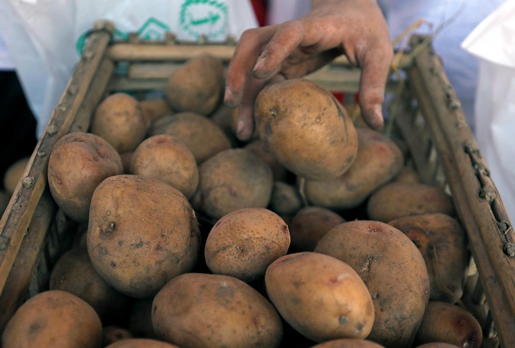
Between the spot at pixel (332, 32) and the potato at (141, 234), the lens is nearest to the potato at (141, 234).
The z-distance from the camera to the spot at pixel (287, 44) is 58.3 cm.
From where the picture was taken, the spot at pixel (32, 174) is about 56.6 cm away.
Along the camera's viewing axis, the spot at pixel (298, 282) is 46.2 cm out.
